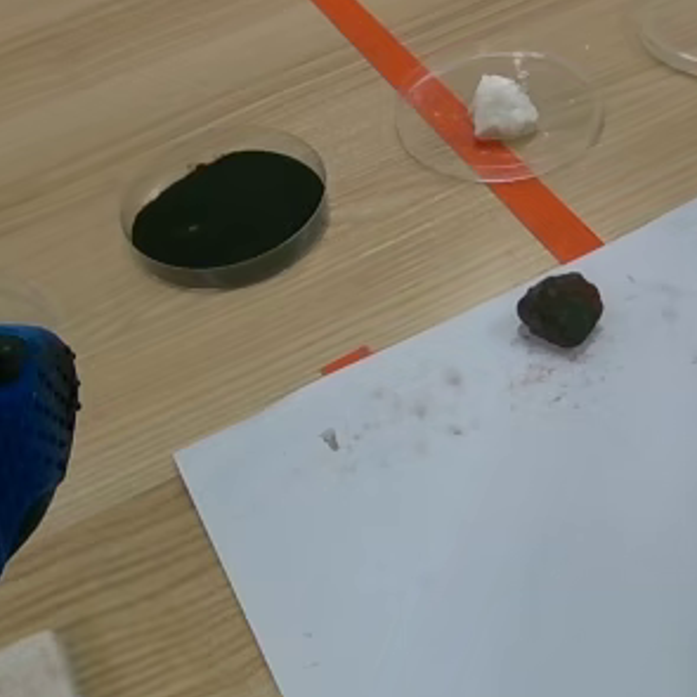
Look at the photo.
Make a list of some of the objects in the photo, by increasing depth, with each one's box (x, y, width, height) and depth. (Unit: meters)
black rock: [517, 274, 85, 76]; 0.327 m
petri dish: [120, 128, 208, 163]; 0.399 m
black powder: [132, 149, 194, 120]; 0.399 m
white rock: [473, 76, 66, 66]; 0.401 m
petri dish: [395, 52, 207, 132]; 0.426 m

